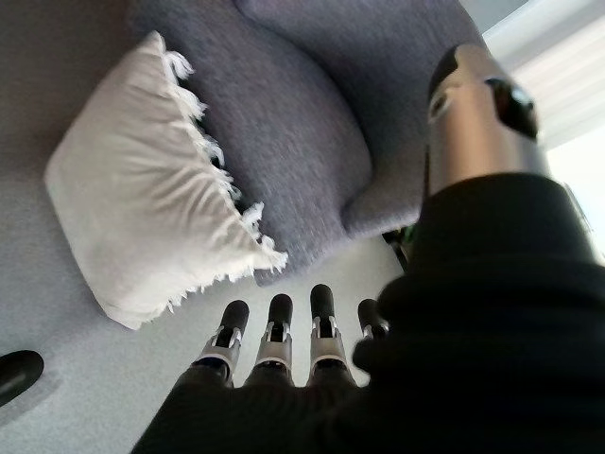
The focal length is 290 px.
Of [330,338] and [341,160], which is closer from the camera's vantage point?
[330,338]

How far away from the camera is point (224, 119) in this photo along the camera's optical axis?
21.64 inches

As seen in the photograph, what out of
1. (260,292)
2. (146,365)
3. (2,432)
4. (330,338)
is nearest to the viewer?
(330,338)

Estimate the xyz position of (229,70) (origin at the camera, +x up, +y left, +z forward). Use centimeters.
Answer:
(31.6, 14.2, 57.2)

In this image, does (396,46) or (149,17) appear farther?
(396,46)

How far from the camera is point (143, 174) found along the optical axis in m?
0.466

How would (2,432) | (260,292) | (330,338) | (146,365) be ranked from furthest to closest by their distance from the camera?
(260,292), (146,365), (2,432), (330,338)

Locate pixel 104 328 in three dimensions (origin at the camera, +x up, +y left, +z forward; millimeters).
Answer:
(-207, 429, 638)

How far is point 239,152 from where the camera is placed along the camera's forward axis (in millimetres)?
553

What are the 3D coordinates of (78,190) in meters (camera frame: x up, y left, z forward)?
(0.076, 0.397, 0.522)

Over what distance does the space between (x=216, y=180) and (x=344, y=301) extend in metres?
0.985

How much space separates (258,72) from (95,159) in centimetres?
36.7

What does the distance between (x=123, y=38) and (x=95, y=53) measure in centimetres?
13.9

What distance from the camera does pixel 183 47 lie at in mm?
540

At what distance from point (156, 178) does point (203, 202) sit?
81mm

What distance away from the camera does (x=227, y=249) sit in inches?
18.81

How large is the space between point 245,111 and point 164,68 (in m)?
0.149

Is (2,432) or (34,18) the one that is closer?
(2,432)

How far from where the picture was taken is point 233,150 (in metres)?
0.557

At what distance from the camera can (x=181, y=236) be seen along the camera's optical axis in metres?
0.470

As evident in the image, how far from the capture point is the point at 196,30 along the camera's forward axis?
55.0 centimetres

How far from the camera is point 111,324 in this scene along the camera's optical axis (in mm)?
648

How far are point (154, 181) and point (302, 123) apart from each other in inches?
14.47
